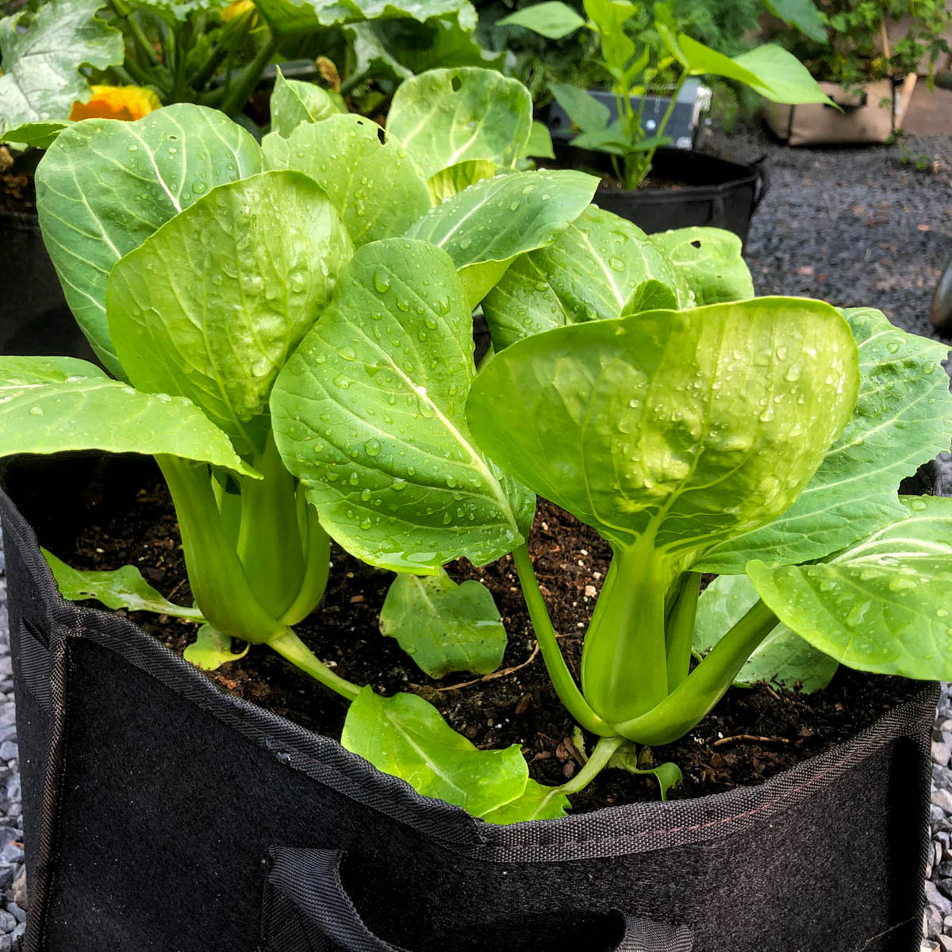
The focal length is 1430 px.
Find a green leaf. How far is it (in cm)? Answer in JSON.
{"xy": [672, 415], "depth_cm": 53.0}
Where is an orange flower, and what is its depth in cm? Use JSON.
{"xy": [116, 103], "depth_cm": 120.7}
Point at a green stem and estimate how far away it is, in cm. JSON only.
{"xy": [213, 555], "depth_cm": 66.3}
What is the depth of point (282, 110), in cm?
79.3
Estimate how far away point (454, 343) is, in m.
0.624
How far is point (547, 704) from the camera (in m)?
0.706
